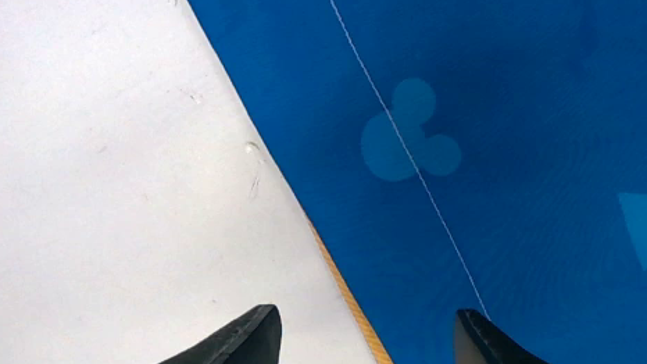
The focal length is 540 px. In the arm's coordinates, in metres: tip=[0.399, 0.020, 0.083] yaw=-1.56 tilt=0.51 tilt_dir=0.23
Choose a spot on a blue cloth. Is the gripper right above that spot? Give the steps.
Blue cloth: pixel (606, 89)
Going straight down, the gripper lands at: (391, 242)
Offset right in the picture ~ 0.069 m
Offset up in the picture ~ 0.057 m
Picture right, in the arm's axes = (cos(yaw), sin(yaw)) = (cos(-1.56), sin(-1.56)) = (0.011, -1.000)
Picture up, in the arm's axes = (-sin(yaw), cos(yaw)) = (1.000, 0.011)
Move = offset right * picture right + offset up * picture up = 0.069 * (0.011, -1.000) + 0.057 * (1.000, 0.011) = (0.058, -0.068) m
Target = tip + move = (0.399, 0.020) + (0.058, -0.068) = (0.457, -0.048) m
Distance to move = sqrt(0.058**2 + (-0.068)**2) = 0.089 m
Lined up (within 0.02 m)? 0.089 >= 0.02, so no
